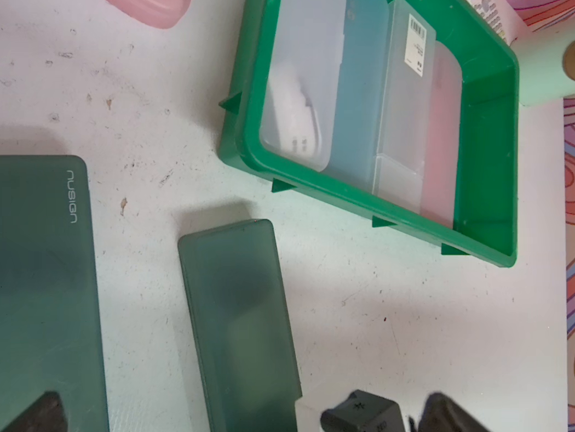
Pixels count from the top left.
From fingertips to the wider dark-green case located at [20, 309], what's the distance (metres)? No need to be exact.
0.14 m
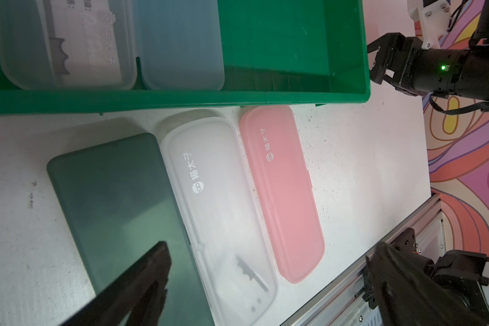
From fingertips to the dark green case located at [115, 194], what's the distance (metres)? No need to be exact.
0.13 m
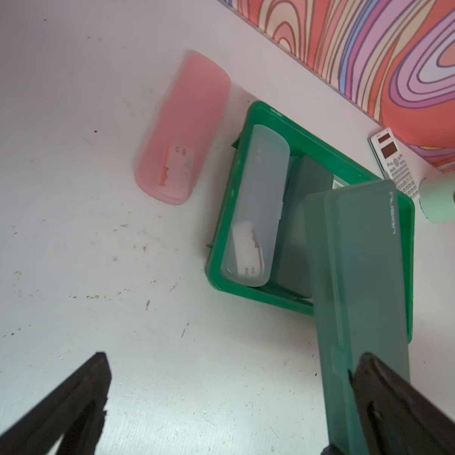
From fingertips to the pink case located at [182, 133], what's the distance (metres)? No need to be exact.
0.30 m
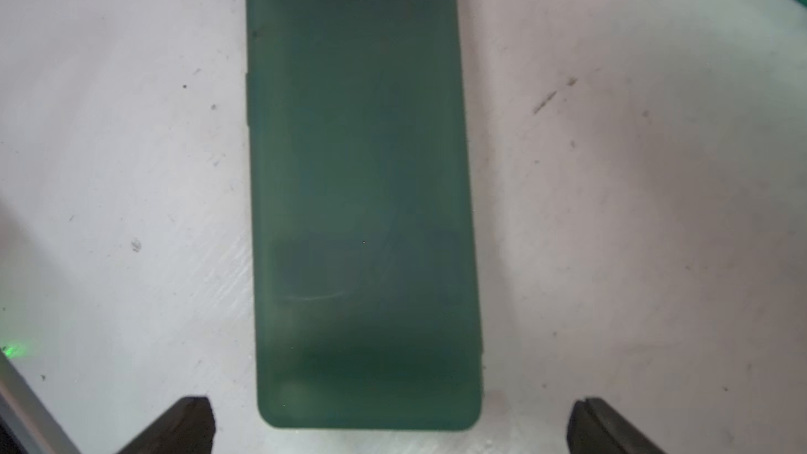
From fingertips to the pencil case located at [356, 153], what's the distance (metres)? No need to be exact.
0.07 m
